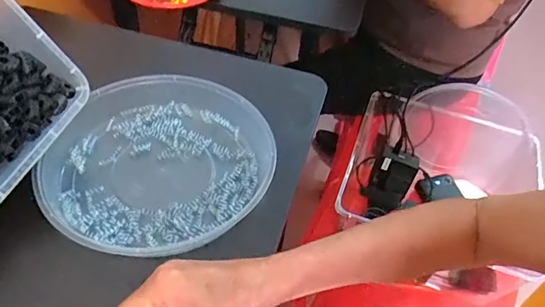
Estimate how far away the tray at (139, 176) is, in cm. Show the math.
Edges: (35, 166), (276, 166)
Actual span ~ 25.5 cm
Apparent span = 276 - 35 = 241 px
Focal length ~ 440 px
Depth = focal length * actual span / apparent span = 440 * 25.5 / 241 = 46.6 cm
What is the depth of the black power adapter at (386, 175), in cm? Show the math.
Edges: (403, 152), (378, 208)
Actual span ~ 11.3 cm
Apparent span = sqrt((403 - 378)**2 + (208 - 152)**2) = 61 px
Depth = focal length * actual span / apparent span = 440 * 11.3 / 61 = 81.5 cm
